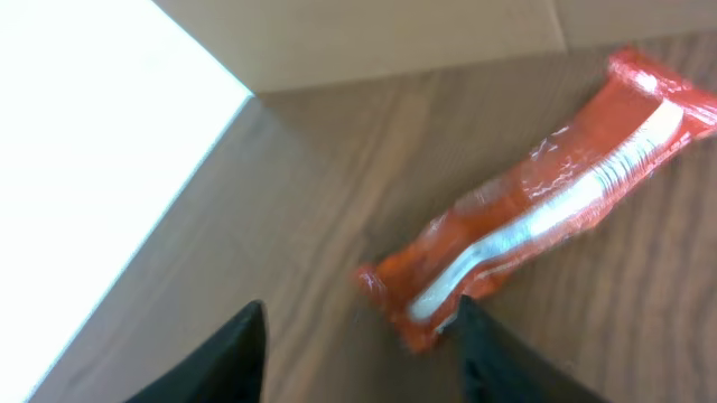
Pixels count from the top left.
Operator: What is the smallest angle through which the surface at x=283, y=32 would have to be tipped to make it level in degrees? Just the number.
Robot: 88
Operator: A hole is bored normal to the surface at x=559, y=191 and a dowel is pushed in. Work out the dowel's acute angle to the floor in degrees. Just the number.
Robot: 86
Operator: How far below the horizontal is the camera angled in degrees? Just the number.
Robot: 39
